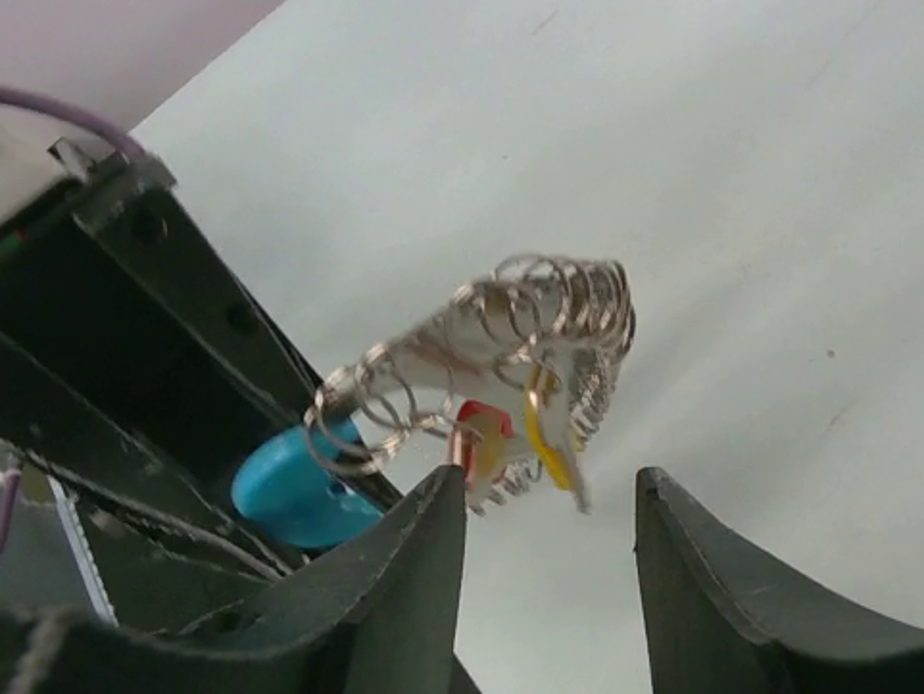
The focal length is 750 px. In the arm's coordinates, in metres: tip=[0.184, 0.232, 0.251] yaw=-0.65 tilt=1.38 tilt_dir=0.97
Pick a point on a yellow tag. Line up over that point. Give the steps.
Yellow tag: at (542, 450)
Going straight down, the gripper lands at: (702, 655)
Offset right in the image ~ -0.013 m
Offset up in the image ~ 0.023 m
Image right, in the arm's axes = (cos(yaw), sin(yaw)) = (cos(-0.65), sin(-0.65)) = (0.796, -0.605)
Image up, in the arm's axes = (-sin(yaw), cos(yaw)) = (0.605, 0.796)
Move = offset right * image right + offset up * image up = -0.013 * (0.796, -0.605) + 0.023 * (0.605, 0.796) = (0.004, 0.026) m
Goal = tip + move = (0.184, 0.232) + (0.004, 0.026) = (0.188, 0.258) m
Distance to move = sqrt(0.004**2 + 0.026**2) = 0.026 m
Lined up already (within 0.02 m)? 0.026 >= 0.02, so no
